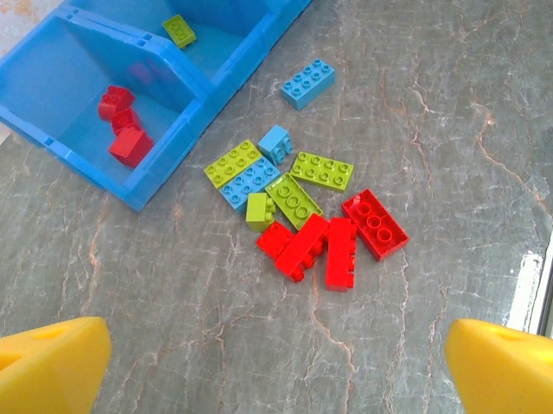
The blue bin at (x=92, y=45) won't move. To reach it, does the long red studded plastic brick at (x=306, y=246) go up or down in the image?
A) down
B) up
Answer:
B
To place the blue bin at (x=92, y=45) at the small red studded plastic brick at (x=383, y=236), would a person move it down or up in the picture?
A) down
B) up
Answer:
A
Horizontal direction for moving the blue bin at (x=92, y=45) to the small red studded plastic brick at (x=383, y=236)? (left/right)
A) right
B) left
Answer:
A
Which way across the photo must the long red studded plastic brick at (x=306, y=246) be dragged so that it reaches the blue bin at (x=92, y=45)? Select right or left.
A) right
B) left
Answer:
B
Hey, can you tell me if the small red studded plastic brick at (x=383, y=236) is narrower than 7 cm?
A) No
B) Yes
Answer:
B
